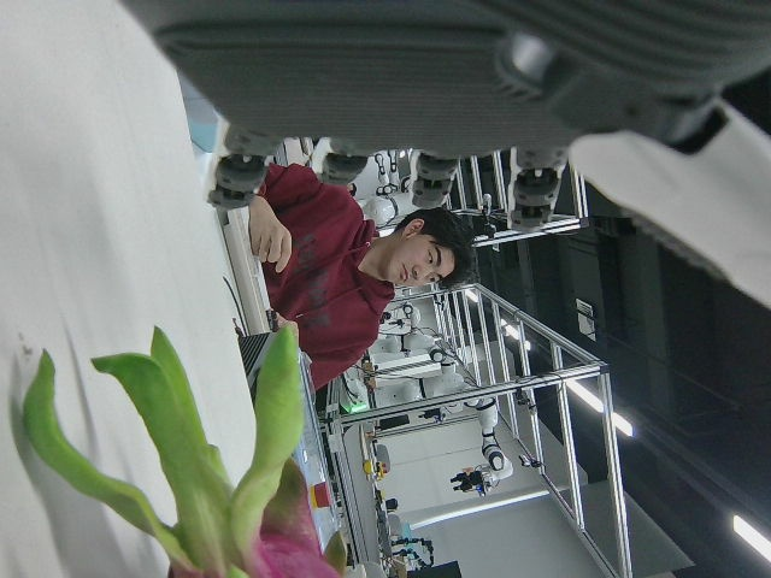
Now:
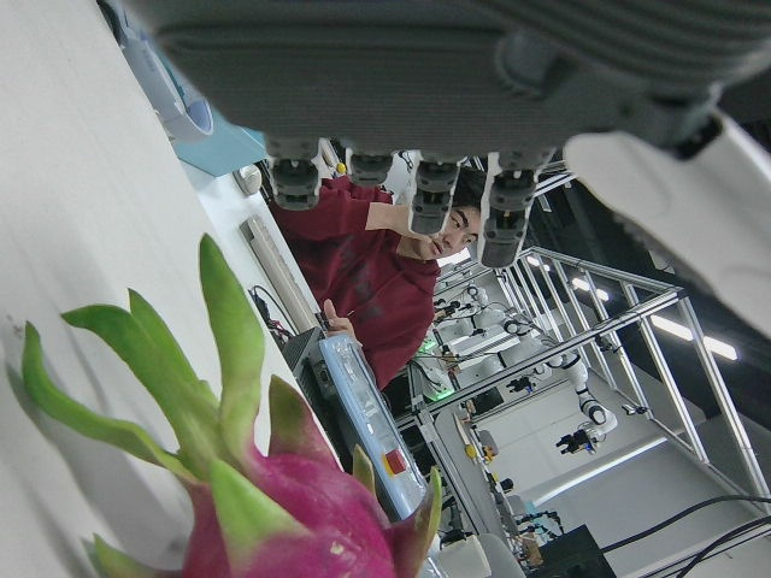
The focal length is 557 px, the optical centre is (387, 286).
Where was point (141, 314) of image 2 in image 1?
[164, 361]
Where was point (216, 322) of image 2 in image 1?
[262, 409]
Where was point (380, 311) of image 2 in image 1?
[327, 320]
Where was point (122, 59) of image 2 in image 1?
hidden
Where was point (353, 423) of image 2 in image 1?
hidden
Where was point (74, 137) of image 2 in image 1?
[109, 117]
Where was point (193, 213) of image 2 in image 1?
[196, 209]
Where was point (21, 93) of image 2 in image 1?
[70, 61]
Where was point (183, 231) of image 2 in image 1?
[185, 230]
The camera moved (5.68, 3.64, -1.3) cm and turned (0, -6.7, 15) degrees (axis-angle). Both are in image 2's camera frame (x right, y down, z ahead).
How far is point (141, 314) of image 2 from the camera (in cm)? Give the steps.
Match in image 1: (164, 361)
Lens distortion: small
With the camera's turn undone = (164, 361) rotated by (0, 6.7, -15) degrees = (261, 403)
Disparity in x = 261 − 141 = 120 px
Pixels from centre = 261 − 387 = -126 px
Depth = (focal length × move right − pixels from centre × move ahead) / disparity = (557 × 5.68 − (-126) × (-1.3)) / 120 = (3163.76 − 163.8) / 120 = 2999.96 / 120 = 25.0 cm
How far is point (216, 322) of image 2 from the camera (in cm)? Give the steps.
Match in image 1: (262, 409)
Lens distortion: small
With the camera's turn undone = (262, 409) rotated by (0, 6.7, -15) degrees = (363, 426)
Disparity in x = 363 − 216 = 147 px
Pixels from centre = 363 − 387 = -24 px
Depth = (focal length × move right − pixels from centre × move ahead) / disparity = (557 × 5.68 − (-24) × (-1.3)) / 147 = (3163.76 − 31.2) / 147 = 3132.56 / 147 = 21.3 cm
